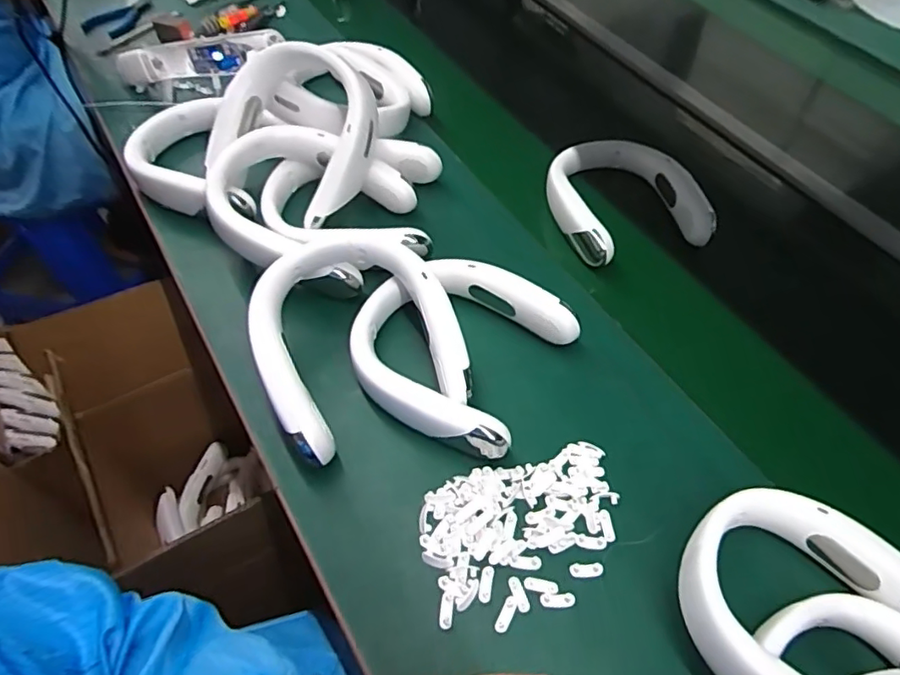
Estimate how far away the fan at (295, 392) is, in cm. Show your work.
Edges: (255, 285), (333, 456)
True size ≈ 18.5 cm
Size in the image = √((333 - 255)² + (456 - 285)²) = 188 px
Focal length ≈ 570 px
Distance from the camera = focal length × true size / size in the image = 570 × 18.5 / 188 = 56.1 cm
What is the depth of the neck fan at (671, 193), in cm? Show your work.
Edges: (548, 203), (711, 204)
True size ≈ 22.5 cm
Size in the image = √((711 - 548)² + (204 - 203)²) = 163 px
Distance from the camera = focal length × true size / size in the image = 570 × 22.5 / 163 = 78.7 cm
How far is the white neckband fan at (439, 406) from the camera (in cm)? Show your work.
Edges: (349, 337), (511, 439)
True size ≈ 19.5 cm
Size in the image = √((511 - 349)² + (439 - 337)²) = 191 px
Distance from the camera = focal length × true size / size in the image = 570 × 19.5 / 191 = 58.2 cm
